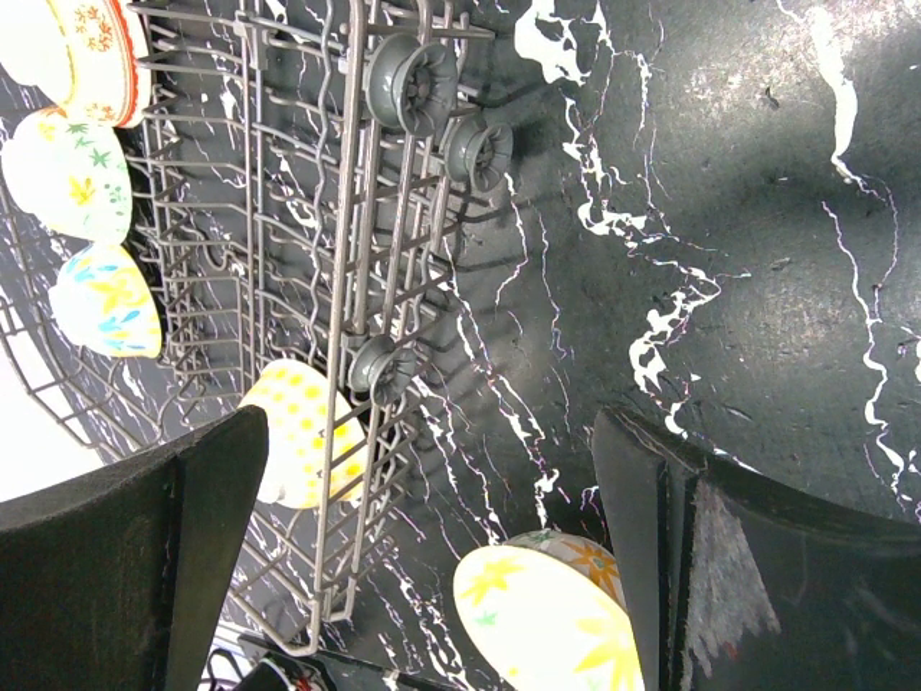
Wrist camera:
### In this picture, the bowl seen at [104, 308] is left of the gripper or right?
Should be left.

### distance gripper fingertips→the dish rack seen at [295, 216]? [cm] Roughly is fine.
roughly 26 centimetres

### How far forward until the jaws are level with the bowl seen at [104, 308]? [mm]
257 millimetres in the pointing direction.

